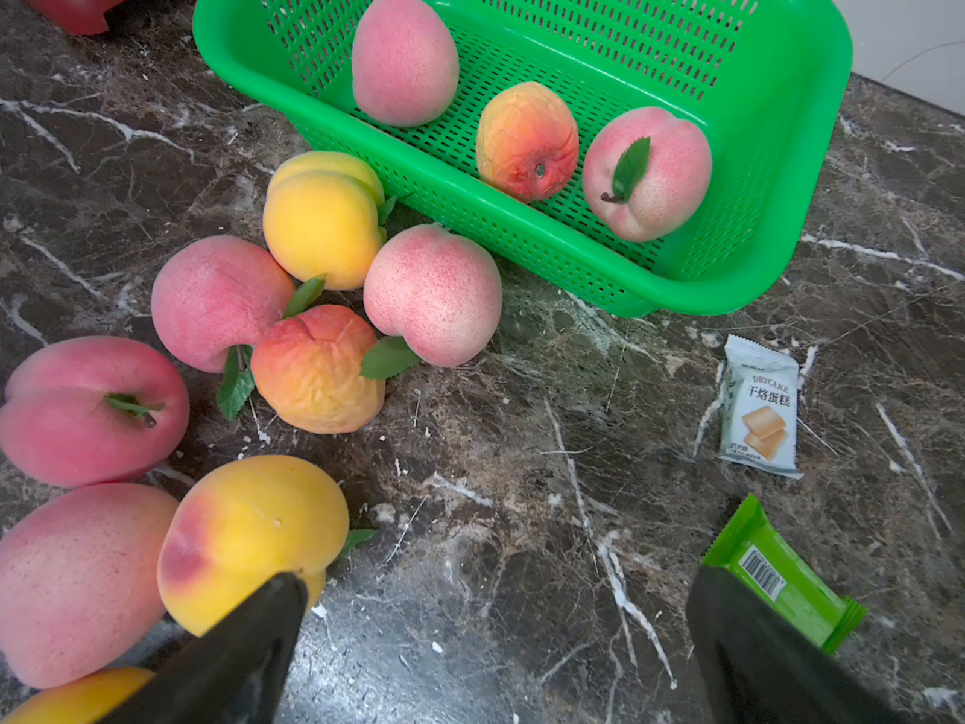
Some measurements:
<question>In a top-to-bottom list of what's in the photo, would the pale snack packet located at (759, 407) be placed ahead of the green wrapper?</question>
<answer>yes</answer>
<question>With y measured upward from the image's bottom edge, which of the pale snack packet located at (759, 407) or the green wrapper comes first when sorting by y ascending?</question>
<answer>the green wrapper</answer>
<question>If the image were mirrored left to right before planning, on which side, right or left, would the green wrapper appear?</question>
<answer>left</answer>
<question>Which way, left or right, is the wrong direction to pan the camera to centre the green wrapper?</question>
<answer>left</answer>
